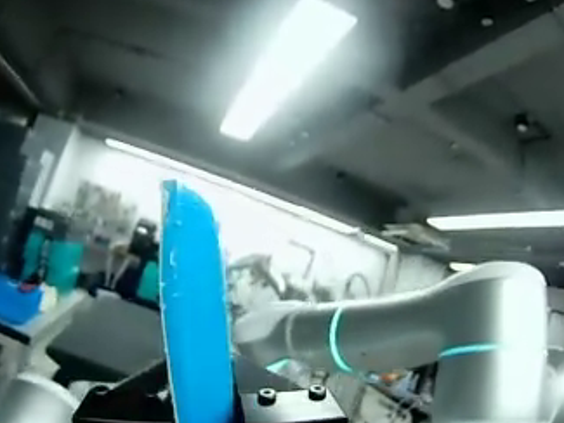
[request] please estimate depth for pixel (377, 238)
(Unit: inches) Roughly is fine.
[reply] 203 inches
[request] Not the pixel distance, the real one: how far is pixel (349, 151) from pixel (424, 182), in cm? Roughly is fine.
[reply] 95 centimeters
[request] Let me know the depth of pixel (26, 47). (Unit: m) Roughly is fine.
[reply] 3.12 meters
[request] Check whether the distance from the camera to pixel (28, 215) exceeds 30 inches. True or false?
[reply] True
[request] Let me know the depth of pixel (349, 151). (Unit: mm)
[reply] 4047 millimeters
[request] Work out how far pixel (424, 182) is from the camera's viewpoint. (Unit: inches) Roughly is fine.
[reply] 159 inches
